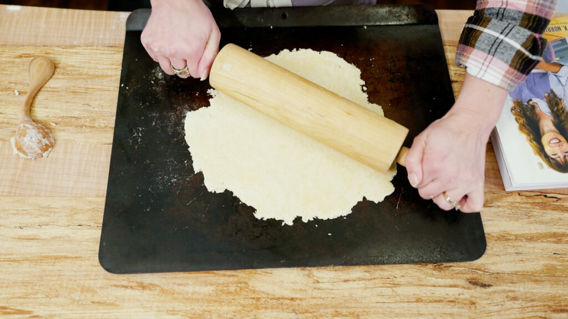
Query: Please work out how wide the rolled out dough is. Report lengths in centimetres. No need to be exact.
Result: 27 centimetres
Query: Please check if the wooden rolling pin's width goes beyond 10 centimetres.
Result: No
Query: Would a 2 centimetres slot accommodate the wooden spoon widthwise?
Result: No
